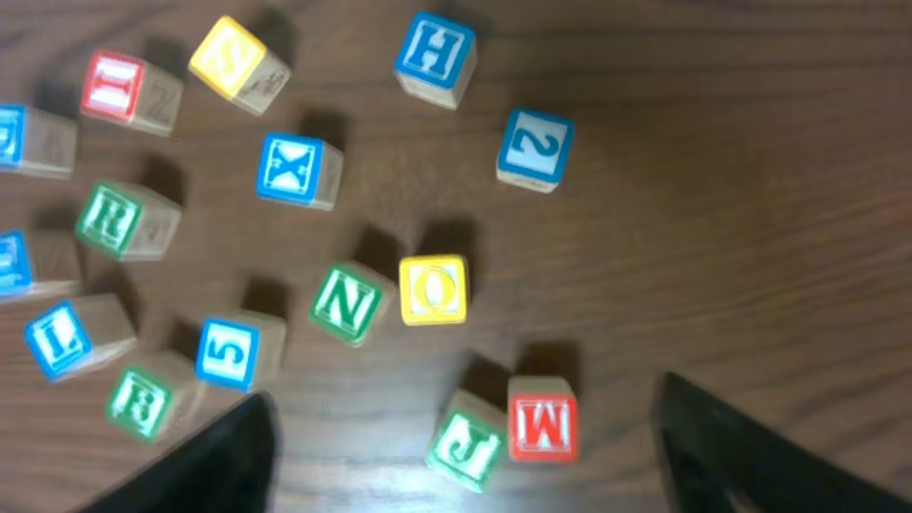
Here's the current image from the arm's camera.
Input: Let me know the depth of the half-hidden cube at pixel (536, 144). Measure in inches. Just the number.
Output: 8.4
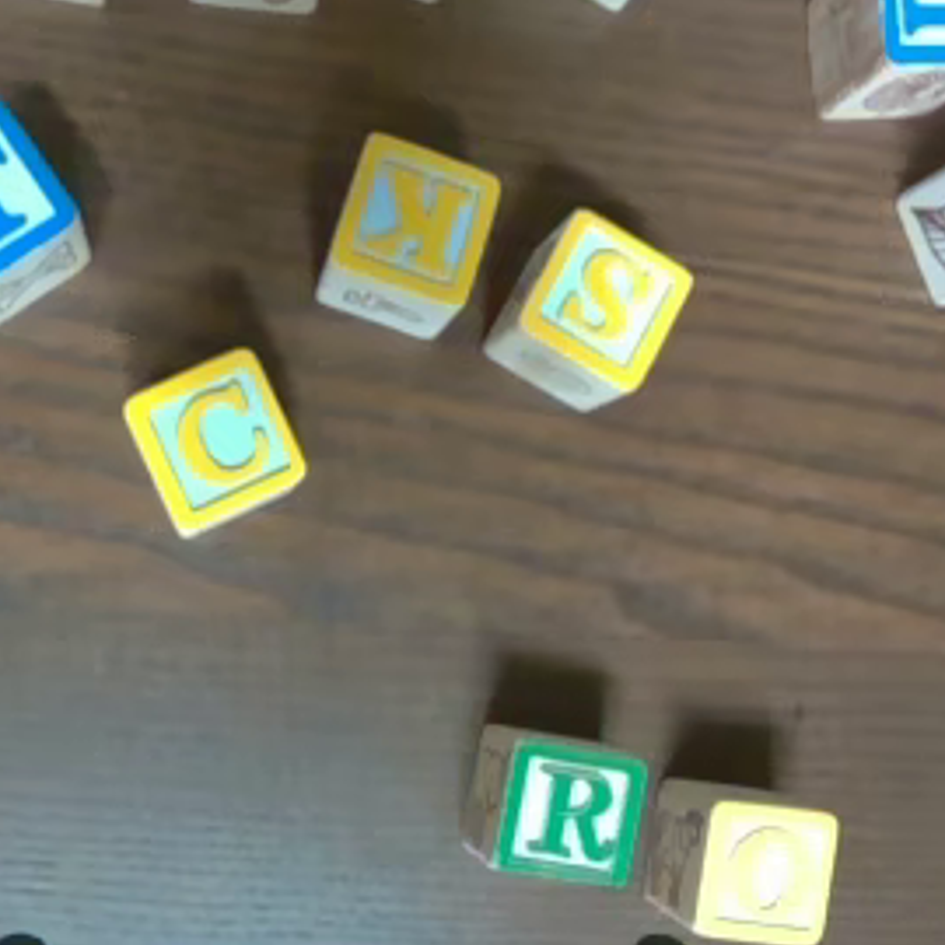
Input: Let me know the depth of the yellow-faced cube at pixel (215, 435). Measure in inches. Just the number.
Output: 9.2
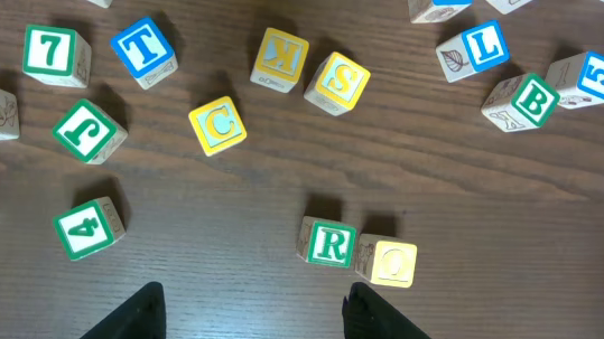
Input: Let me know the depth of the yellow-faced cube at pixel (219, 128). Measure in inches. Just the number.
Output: 9.2
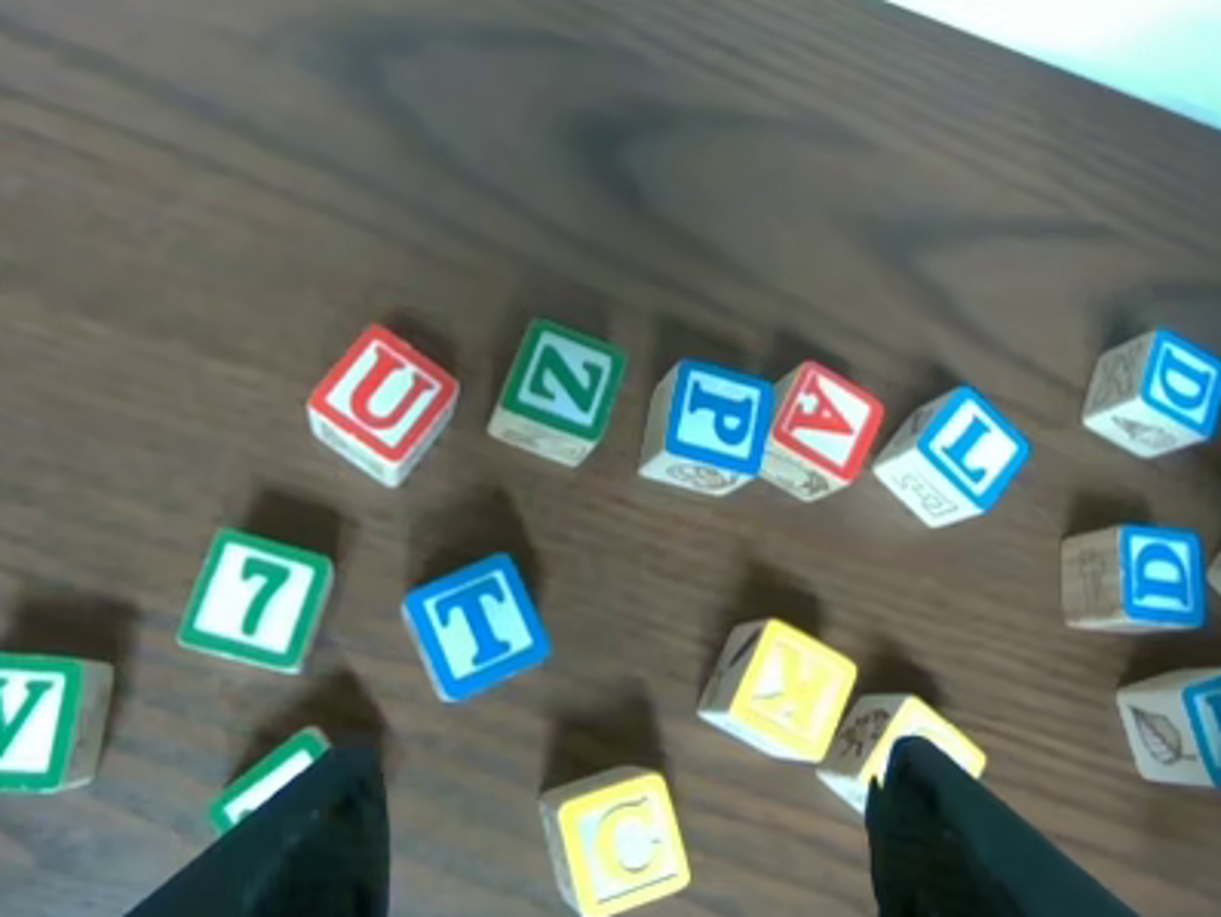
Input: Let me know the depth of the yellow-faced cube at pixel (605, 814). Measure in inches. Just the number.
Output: 10.0
